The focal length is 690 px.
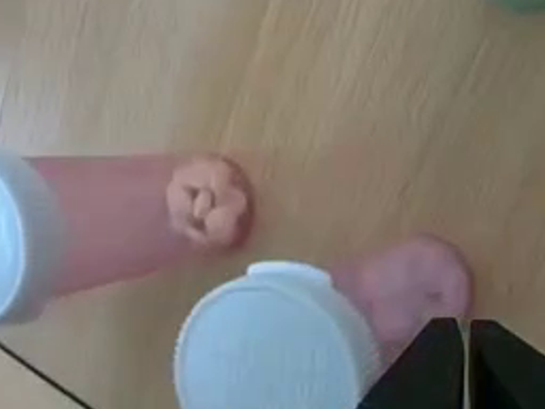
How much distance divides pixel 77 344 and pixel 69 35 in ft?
0.250

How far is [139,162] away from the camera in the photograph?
143 mm

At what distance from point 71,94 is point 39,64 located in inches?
0.48

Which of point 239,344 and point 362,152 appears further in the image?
point 362,152

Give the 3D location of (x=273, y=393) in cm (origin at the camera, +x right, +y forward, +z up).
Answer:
(0.0, 10.1, -2.7)

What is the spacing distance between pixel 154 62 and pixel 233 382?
0.285 ft

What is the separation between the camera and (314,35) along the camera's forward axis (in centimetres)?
14.5

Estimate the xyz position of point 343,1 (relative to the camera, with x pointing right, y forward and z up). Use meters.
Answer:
(0.015, 0.140, 0.041)

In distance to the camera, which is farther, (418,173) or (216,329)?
(418,173)

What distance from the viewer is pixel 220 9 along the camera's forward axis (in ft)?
0.510

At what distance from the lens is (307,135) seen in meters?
0.147

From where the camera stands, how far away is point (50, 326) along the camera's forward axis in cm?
19.0

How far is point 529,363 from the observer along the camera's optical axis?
8.3cm

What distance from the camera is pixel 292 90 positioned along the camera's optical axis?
14.8 cm

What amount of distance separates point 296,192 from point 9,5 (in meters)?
0.149

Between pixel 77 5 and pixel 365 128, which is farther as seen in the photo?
pixel 77 5

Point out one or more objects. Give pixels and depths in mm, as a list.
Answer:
- pink medicine bottle (284, 369): 100 mm

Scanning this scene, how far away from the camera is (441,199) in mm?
133
